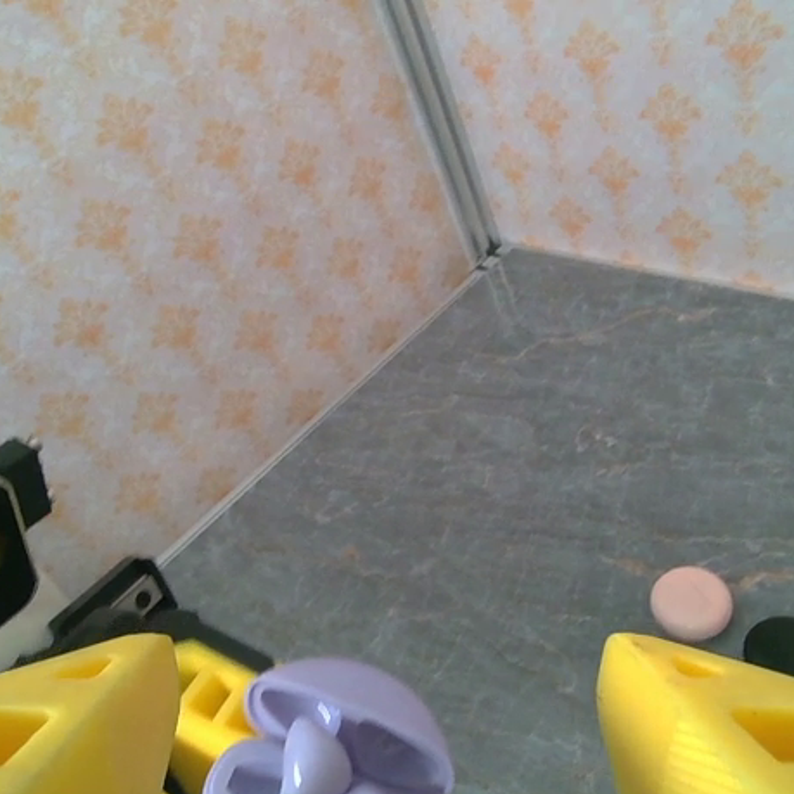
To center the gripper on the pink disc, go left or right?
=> right
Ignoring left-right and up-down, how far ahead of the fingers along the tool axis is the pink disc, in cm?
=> 26.8 cm
